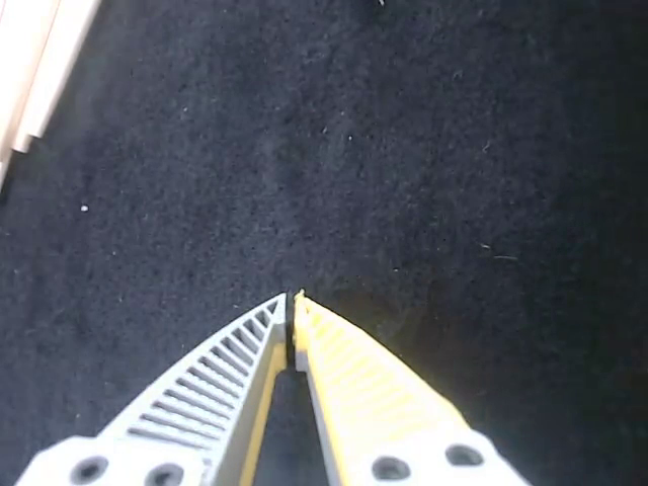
(1) Give the depth of the spot at (453, 122) relative to the camera.
Solution: Around 138mm.
(2) 70mm — is the spot at (61, 275) closer than that to the camera? Yes or no?
Solution: No.
(3) Less than 60mm from the camera: is that where the spot at (318, 341) is? Yes or no?
Solution: No.
(4) depth from camera for the spot at (568, 135)
Solution: Around 133mm.
(5) Let me check the distance from the spot at (568, 135) to the spot at (61, 275).
Solution: Around 163mm.
(6) What's the camera's distance to the spot at (28, 382)?
Solution: Around 151mm.
(7) how far away is the spot at (350, 93) from the camera in this shot
Solution: Around 143mm.
(8) From this vantage point, how far off is the spot at (487, 84)?
Solution: Around 137mm.
